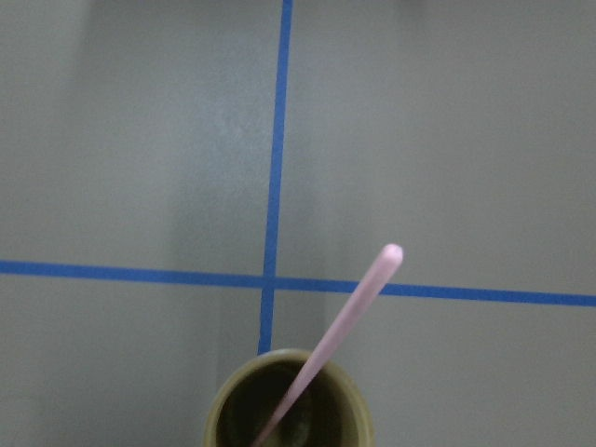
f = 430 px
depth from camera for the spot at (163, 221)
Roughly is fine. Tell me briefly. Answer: 35 cm, roughly.
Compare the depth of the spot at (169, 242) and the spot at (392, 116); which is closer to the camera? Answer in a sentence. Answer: The spot at (169, 242) is the nearer one.
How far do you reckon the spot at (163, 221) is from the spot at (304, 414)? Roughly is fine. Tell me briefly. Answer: Roughly 19 cm in a straight line.
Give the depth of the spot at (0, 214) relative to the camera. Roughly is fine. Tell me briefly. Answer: Depth: 34 cm.
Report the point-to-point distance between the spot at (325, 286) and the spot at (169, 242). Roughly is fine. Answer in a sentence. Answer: The distance is about 13 cm.
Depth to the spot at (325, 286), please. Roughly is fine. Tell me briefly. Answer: Estimated at 35 cm.
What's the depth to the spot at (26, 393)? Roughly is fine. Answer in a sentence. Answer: The depth is 30 cm.
